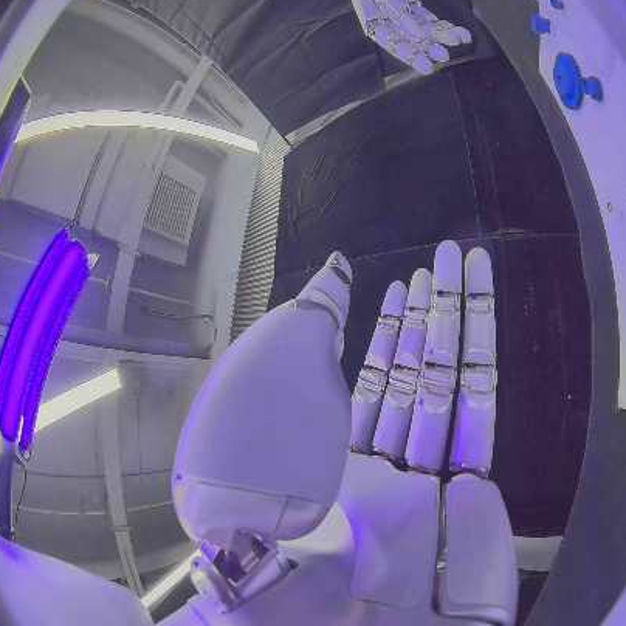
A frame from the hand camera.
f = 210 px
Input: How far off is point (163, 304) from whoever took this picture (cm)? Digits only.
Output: 187
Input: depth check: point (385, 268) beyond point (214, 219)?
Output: no
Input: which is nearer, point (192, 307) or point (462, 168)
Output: point (462, 168)
